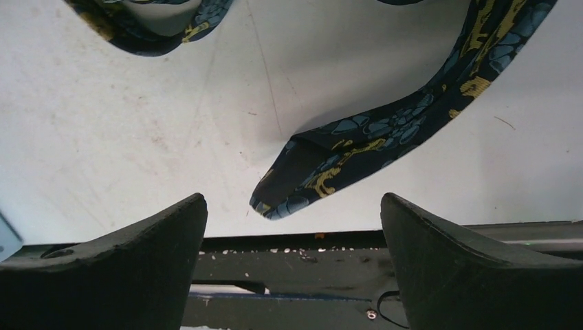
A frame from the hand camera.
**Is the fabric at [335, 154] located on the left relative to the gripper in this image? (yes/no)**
no

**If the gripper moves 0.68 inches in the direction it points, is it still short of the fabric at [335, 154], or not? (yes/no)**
yes

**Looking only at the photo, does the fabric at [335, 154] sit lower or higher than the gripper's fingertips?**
higher

